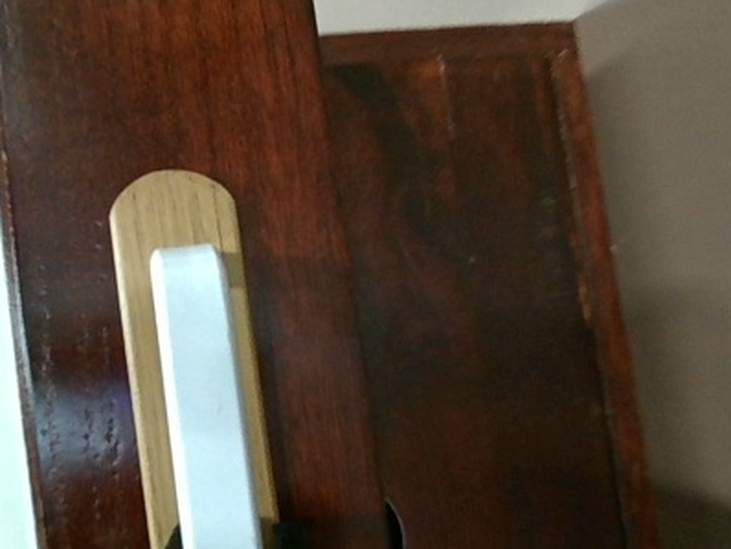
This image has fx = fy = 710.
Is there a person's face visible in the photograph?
No, there is not.

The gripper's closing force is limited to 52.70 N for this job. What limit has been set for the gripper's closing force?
The gripper's closing force is limited to 52.70 N.

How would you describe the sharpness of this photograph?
The photograph is somewhat soft and grainy, with little fine detail in the darker areas.

Compare the depth of point column 232, row 447 and the tan wood strip at column 173, row 215; which is closer to the camera?
Point column 232, row 447

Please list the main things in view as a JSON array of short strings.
["white bar", "tan piece with a rounded top", "dark reddish-brown wooden panels", "greyish plain surface"]

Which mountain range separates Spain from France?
The Pyrenees

